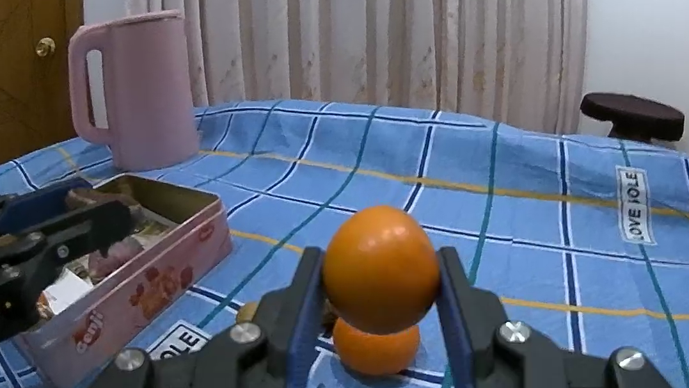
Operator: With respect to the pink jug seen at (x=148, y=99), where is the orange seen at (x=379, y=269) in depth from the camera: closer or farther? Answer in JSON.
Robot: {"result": "closer"}
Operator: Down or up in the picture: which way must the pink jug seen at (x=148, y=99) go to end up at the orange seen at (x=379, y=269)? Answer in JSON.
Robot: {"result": "down"}
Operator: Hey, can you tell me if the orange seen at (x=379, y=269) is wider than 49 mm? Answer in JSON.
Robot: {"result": false}
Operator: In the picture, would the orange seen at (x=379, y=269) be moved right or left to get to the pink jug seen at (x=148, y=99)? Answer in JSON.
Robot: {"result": "left"}
